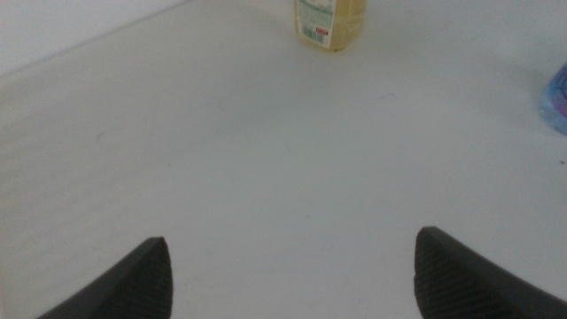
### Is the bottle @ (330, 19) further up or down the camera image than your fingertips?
up

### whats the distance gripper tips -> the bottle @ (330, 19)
0.284 metres

